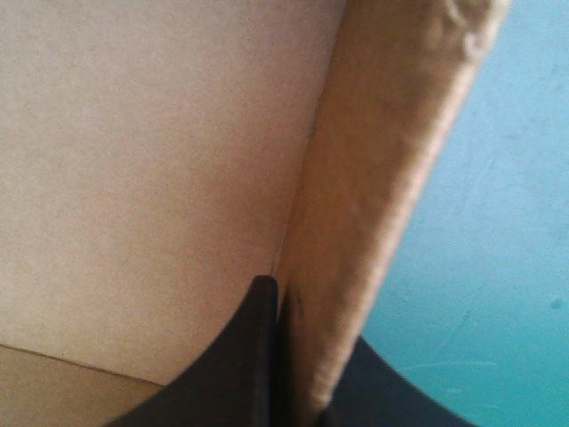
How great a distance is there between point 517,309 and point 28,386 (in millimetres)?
198

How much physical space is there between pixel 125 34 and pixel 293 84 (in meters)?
0.061

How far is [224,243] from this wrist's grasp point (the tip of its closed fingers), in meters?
0.053

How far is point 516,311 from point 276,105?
128 mm

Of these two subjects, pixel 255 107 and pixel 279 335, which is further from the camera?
pixel 255 107

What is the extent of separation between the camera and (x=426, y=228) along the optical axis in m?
0.172

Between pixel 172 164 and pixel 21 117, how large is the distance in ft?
0.189

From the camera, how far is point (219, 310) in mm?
175

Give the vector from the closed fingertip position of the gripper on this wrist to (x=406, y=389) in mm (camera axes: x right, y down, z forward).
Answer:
(18, -1, -52)

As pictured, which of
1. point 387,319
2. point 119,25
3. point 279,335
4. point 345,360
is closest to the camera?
point 345,360

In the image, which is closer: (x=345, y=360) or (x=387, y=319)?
(x=345, y=360)

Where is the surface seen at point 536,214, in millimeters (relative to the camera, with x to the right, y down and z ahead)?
(97, 8, 170)

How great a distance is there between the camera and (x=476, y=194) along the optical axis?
0.554 feet

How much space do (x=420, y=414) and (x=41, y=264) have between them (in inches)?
6.21

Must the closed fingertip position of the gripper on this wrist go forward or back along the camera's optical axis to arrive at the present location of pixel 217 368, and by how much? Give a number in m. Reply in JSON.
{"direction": "back", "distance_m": 0.047}

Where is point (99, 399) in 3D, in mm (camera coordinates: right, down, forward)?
(-74, 83, 177)

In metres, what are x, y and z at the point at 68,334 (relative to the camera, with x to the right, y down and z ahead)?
(-0.086, 0.057, 0.178)

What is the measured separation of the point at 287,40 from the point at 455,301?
0.400 feet

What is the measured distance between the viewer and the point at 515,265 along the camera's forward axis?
0.576 ft

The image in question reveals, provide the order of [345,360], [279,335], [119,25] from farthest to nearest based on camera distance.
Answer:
[119,25] → [279,335] → [345,360]

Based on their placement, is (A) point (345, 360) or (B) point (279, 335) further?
(B) point (279, 335)

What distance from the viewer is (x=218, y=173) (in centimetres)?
16.3

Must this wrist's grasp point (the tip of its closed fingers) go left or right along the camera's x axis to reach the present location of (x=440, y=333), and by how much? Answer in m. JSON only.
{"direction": "right", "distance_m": 0.064}

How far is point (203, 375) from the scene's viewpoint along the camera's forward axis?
7.3cm

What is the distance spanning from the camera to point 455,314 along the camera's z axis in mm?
181

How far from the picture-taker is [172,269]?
170 millimetres

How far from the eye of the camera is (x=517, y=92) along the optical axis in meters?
0.159
